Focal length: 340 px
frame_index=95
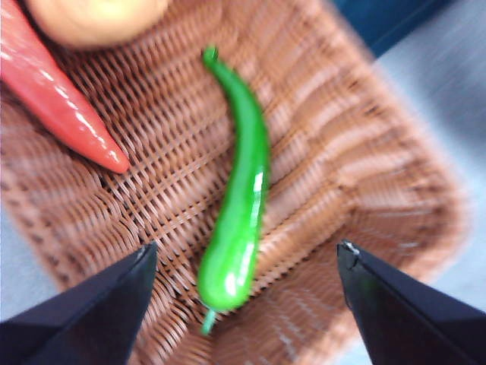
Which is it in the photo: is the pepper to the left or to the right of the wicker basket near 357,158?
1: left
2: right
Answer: 1
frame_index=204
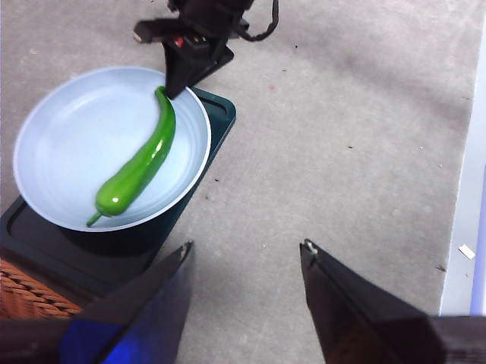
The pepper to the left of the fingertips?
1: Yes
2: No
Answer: 1
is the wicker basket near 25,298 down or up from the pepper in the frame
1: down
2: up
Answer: 1
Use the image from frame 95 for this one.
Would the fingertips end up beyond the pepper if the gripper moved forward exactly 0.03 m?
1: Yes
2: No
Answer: 2
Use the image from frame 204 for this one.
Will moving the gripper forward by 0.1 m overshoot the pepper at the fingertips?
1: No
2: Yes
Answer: 1
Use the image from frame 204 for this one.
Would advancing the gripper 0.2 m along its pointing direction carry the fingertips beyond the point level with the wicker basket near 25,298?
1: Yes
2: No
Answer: 1
